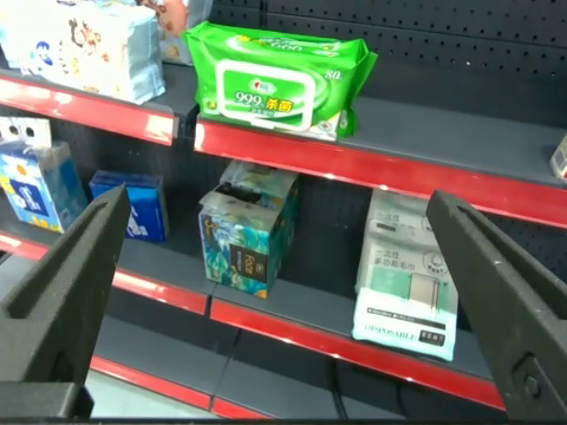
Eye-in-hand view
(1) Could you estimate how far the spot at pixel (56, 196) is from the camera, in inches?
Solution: Roughly 29.4 inches from the viewpoint.
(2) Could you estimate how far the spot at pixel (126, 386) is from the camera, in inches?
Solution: Roughly 38.7 inches from the viewpoint.
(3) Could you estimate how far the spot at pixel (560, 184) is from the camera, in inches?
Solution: Roughly 17.4 inches from the viewpoint.
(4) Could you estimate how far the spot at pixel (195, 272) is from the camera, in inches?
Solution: Roughly 30.5 inches from the viewpoint.
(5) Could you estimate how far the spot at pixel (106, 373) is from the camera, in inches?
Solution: Roughly 37.0 inches from the viewpoint.
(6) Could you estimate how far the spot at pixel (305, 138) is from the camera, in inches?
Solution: Roughly 18.6 inches from the viewpoint.
